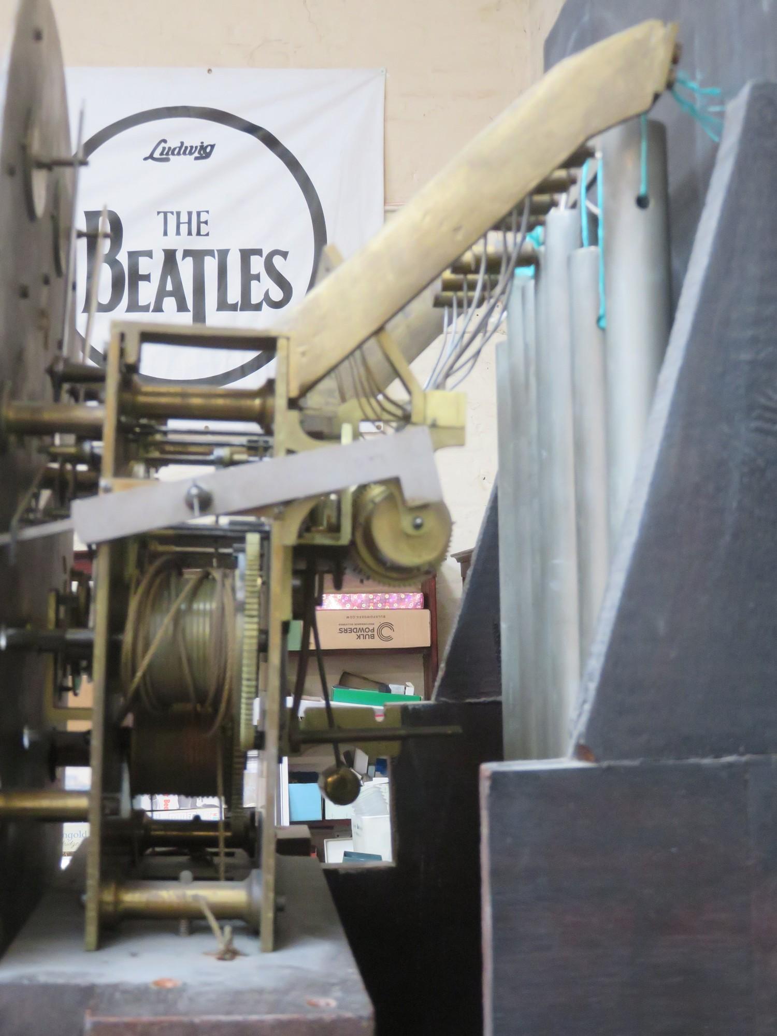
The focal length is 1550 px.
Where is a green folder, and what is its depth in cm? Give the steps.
Location: (369, 697)
Edges: (331, 695), (421, 699)
Size in pixels = sqrt((421 - 331)**2 + (699 - 695)**2) = 90 px
Real size ~ 23.0 cm
Distance from the camera = focal length * real size / size in pixels = 1550 * 23.0 / 90 = 396.1 cm
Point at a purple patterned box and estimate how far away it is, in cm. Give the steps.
Location: (372, 601)
Edges: (321, 604), (422, 599)
Size in pixels = sqrt((422 - 321)**2 + (604 - 599)**2) = 101 px
Real size ~ 28.7 cm
Distance from the camera = focal length * real size / size in pixels = 1550 * 28.7 / 101 = 440.4 cm
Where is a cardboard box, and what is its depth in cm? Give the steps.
Location: (374, 629)
Edges: (318, 630), (431, 628)
Size in pixels = sqrt((431 - 318)**2 + (630 - 628)**2) = 113 px
Real size ~ 31.8 cm
Distance from the camera = focal length * real size / size in pixels = 1550 * 31.8 / 113 = 436.2 cm
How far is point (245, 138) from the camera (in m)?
4.681
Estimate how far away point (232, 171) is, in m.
4.685
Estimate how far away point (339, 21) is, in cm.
485.2
